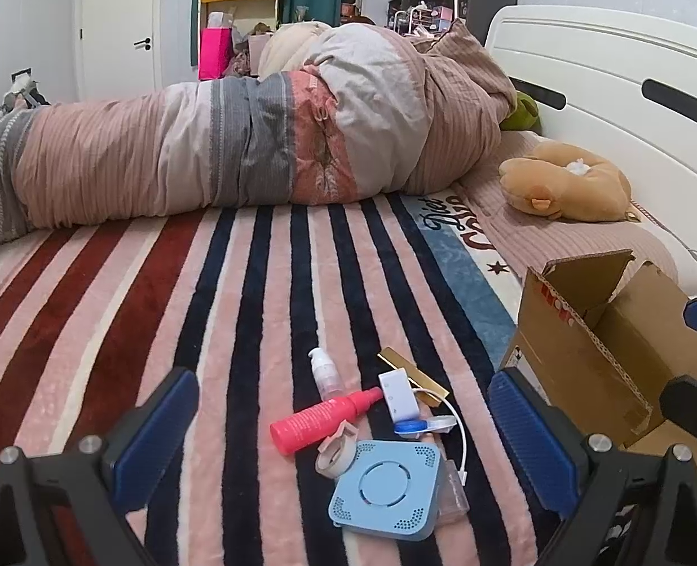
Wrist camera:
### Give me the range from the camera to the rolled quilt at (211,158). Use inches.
The camera is 21.0 inches from the rolled quilt at (211,158).

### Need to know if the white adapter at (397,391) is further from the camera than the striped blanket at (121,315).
No.

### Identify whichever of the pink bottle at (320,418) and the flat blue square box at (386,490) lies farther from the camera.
The pink bottle is further.

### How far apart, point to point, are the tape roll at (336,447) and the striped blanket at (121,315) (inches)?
I get 12.9 inches.

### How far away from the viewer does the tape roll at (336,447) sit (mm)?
Approximately 282 millimetres.

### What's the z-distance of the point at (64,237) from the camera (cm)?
50.9 centimetres, roughly.

